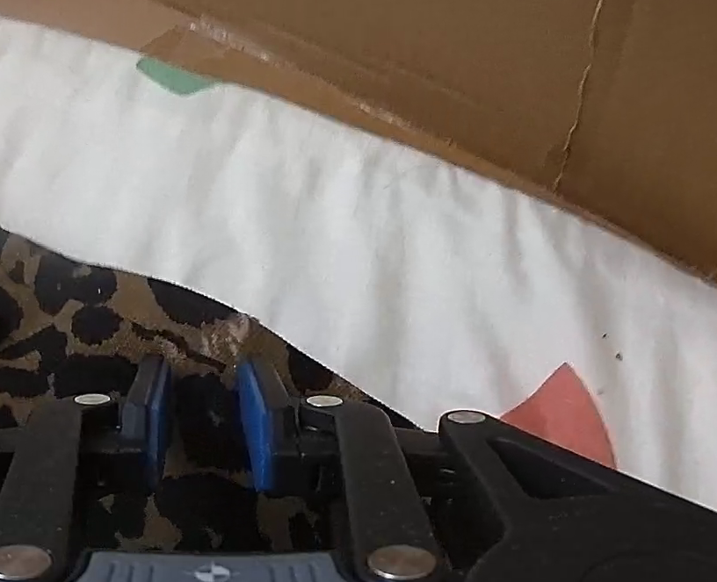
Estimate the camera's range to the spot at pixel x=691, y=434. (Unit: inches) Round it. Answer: About 7 in
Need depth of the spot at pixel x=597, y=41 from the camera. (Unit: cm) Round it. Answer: About 20 cm
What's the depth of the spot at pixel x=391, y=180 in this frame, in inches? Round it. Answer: About 10 in
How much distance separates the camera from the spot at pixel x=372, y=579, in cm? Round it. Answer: About 6 cm
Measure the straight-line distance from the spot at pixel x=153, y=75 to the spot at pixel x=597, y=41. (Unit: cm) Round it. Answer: About 19 cm
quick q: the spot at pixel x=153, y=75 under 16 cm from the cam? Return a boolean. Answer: False
